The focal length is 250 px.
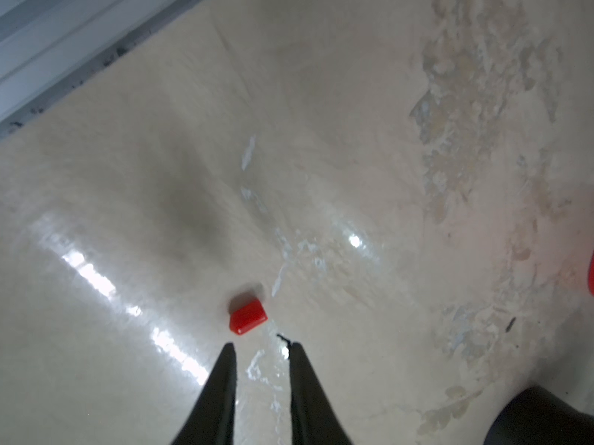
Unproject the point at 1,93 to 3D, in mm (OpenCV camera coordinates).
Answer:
(-104, -43, 74)

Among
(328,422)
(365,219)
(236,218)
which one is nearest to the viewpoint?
(328,422)

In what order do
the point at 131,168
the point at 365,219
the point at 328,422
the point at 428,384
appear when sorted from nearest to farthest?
the point at 328,422
the point at 131,168
the point at 365,219
the point at 428,384

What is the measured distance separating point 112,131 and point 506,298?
0.292 m

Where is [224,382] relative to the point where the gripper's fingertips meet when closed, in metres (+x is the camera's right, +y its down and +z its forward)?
(-0.007, -0.008, -0.030)

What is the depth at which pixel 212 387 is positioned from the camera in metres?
0.064

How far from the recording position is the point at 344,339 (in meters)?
0.163

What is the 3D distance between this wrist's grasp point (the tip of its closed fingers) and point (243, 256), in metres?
0.043

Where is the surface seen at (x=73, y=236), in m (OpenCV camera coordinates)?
(-0.088, 0.005, 0.087)

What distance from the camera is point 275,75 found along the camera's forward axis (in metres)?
0.106

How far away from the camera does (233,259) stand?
4.61 inches

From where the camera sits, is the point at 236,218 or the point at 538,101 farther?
the point at 538,101

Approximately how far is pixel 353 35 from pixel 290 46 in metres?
0.032

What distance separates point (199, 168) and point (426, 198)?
0.134 metres

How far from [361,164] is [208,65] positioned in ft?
0.279

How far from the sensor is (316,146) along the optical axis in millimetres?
123

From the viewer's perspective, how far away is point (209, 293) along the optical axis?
116 mm

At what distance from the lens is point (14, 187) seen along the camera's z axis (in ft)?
0.251

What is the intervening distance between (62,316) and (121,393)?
4.6 cm

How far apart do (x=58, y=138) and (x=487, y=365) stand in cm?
33.4

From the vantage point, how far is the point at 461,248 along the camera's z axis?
0.189m

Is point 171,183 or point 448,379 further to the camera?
point 448,379

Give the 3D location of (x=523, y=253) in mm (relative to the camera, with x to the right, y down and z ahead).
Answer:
(175, 22, 222)

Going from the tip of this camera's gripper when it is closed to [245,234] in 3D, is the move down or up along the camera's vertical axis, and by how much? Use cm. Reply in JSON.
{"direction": "up", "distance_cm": 4.3}

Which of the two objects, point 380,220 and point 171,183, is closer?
point 171,183

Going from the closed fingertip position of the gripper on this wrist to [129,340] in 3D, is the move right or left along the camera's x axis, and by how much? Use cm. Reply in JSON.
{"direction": "left", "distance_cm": 6.4}

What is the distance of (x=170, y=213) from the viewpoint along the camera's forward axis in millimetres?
100
